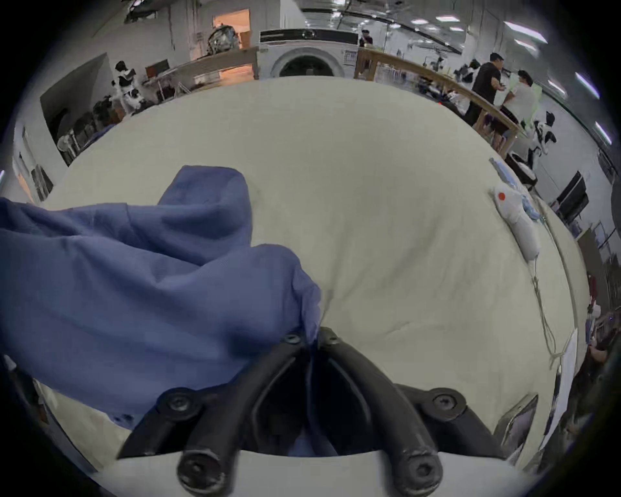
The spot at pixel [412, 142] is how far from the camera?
24.2 centimeters
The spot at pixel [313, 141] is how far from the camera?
21.8 centimeters
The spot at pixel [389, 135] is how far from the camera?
24.2 centimeters
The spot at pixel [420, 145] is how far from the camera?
24.2 centimeters
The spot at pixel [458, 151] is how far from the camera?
26.2 centimeters
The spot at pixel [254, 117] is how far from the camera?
25.5 centimeters
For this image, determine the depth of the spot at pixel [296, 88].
36.4 centimeters
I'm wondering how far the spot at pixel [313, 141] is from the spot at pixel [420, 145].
18.4 centimeters
